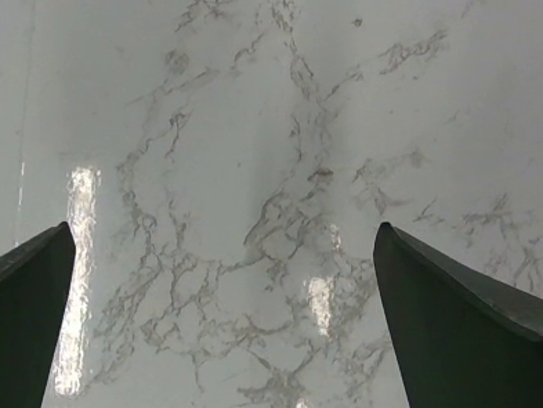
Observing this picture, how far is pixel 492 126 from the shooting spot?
283mm

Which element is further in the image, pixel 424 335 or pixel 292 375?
pixel 292 375

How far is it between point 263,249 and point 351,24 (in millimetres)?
126

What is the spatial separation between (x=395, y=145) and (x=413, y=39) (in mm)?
56

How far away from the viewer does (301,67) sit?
0.279m

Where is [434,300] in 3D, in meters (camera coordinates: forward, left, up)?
(0.112, -0.032, -0.019)

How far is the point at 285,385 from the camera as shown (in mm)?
287

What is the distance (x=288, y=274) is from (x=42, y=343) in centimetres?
17.1

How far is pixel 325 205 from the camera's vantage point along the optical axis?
0.283m

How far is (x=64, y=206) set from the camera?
0.280m

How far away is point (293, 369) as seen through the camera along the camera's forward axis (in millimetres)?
287

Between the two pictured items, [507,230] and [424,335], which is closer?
[424,335]

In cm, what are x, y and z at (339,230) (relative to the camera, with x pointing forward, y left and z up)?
(28.3, -3.4, -1.3)

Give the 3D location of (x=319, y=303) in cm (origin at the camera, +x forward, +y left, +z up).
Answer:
(28.5, -2.4, -5.1)

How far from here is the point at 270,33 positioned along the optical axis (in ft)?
0.911

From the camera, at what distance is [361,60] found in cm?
27.9

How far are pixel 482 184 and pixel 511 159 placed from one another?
0.064 ft

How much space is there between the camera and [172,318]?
0.284 m

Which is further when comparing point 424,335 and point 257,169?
point 257,169

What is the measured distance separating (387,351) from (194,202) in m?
0.125

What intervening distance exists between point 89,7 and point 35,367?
21.5 centimetres
